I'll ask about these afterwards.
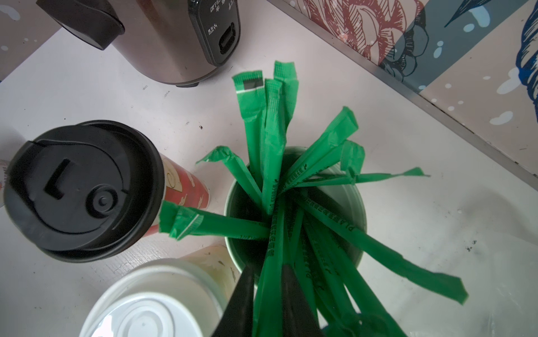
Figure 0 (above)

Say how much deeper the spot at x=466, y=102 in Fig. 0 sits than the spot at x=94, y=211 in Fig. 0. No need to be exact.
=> about 0.20 meters
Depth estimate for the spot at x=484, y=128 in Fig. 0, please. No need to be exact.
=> about 0.33 meters
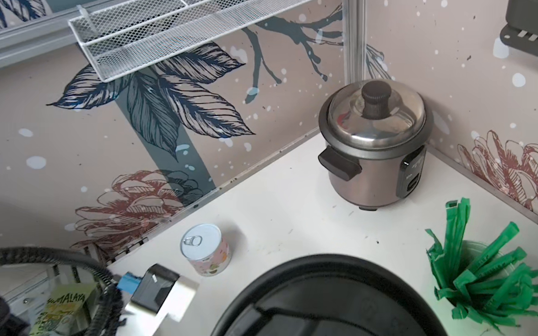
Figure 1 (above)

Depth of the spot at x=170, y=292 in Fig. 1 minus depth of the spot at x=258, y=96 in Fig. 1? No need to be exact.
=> about -0.47 meters
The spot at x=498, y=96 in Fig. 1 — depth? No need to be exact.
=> about 0.53 meters
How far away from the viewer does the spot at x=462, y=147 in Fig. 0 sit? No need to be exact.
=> about 0.31 meters
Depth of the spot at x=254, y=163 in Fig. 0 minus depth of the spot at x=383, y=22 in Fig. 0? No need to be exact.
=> about -0.18 meters
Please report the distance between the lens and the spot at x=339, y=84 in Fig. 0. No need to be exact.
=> about 0.33 meters
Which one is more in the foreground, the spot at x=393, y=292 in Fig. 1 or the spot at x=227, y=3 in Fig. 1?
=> the spot at x=393, y=292 in Fig. 1
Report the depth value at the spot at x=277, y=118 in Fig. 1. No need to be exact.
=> about 0.82 meters
